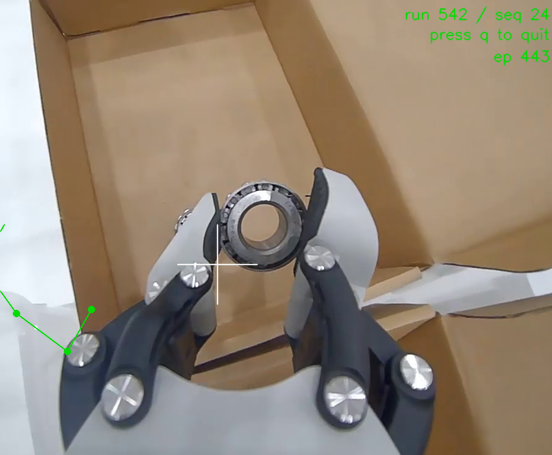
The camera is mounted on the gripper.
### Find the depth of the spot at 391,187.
~209 millimetres

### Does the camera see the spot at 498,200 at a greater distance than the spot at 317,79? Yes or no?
no

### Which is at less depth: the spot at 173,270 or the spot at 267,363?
the spot at 173,270

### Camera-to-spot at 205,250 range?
~99 millimetres

